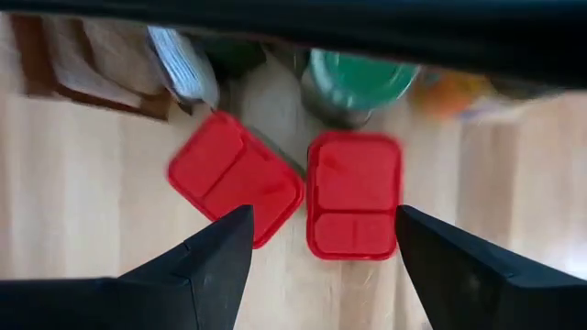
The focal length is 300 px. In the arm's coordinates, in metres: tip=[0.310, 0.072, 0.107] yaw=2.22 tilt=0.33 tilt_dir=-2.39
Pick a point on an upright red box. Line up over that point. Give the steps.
Upright red box: at (354, 194)
Spot straight below the gripper: (322, 199)
Gap right in the image ≈ 0.016 m
Gap up in the image ≈ 0.003 m
Image right, in the arm's axes = (cos(yaw), sin(yaw)) = (cos(2.22), sin(2.22)) = (-0.605, 0.797)
Image up, in the arm's axes = (-sin(yaw), cos(yaw)) = (-0.797, -0.605)
Move = gap right × image right + gap up × image up = 0.016 × (-0.605, 0.797) + 0.003 × (-0.797, -0.605) = (-0.012, 0.011) m
Goal = tip + move = (0.310, 0.072) + (-0.012, 0.011) = (0.298, 0.083) m
Length of the move = √((-0.012)² + 0.011²) = 0.016 m
Lined up already (within 0.02 m)? 0.016 < 0.02, so yes
